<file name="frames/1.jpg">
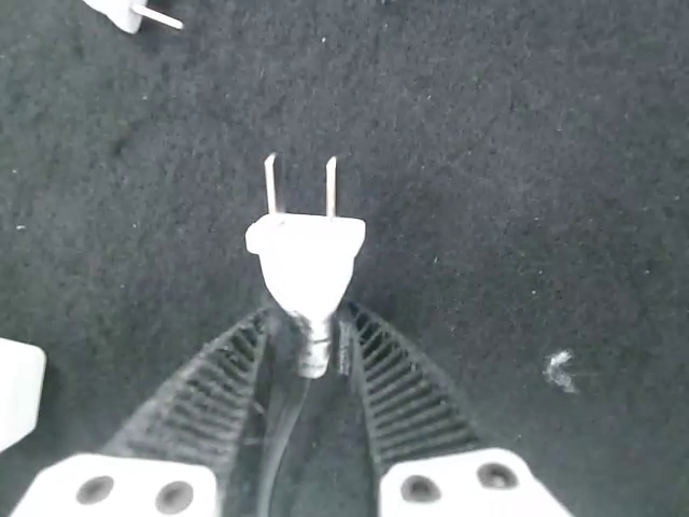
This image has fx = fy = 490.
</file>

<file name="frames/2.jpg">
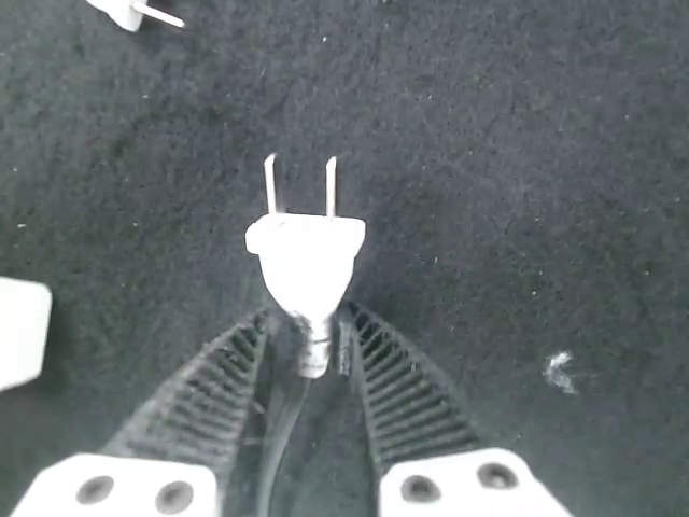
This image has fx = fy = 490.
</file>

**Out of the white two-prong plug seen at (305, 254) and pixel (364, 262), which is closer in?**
white two-prong plug seen at (305, 254)

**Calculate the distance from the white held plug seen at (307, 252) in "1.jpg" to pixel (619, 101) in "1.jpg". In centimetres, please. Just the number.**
10.7

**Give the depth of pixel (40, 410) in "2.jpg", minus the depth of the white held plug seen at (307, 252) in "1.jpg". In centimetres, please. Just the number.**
5.4

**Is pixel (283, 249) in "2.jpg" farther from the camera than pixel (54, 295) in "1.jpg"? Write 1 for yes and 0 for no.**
0

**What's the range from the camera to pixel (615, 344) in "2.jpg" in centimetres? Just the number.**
15.2

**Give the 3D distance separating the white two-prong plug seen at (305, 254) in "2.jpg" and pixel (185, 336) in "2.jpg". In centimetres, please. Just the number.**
7.1

